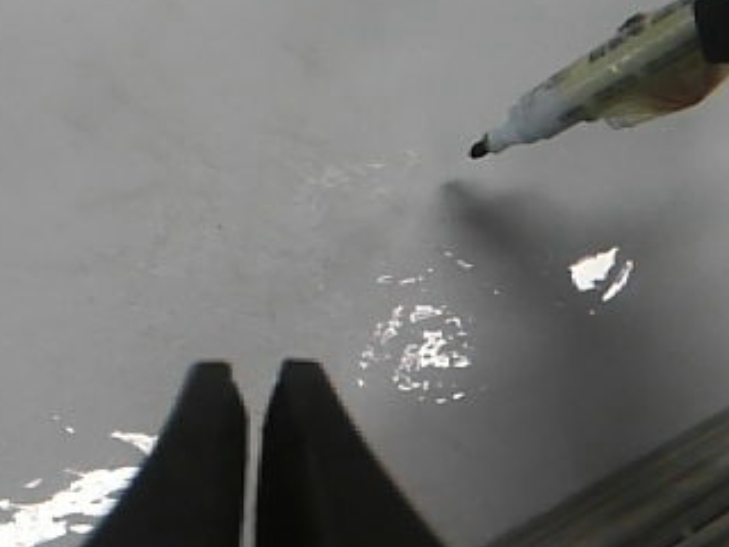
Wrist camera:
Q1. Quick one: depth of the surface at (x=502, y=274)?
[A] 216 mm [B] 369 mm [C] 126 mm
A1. [B] 369 mm

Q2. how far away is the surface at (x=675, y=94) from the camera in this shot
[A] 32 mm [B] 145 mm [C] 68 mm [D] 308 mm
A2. [D] 308 mm

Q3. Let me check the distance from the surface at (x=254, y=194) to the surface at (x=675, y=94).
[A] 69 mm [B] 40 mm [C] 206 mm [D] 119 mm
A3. [D] 119 mm

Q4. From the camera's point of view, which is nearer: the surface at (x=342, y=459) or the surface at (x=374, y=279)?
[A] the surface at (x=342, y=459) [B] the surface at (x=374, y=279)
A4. [A] the surface at (x=342, y=459)

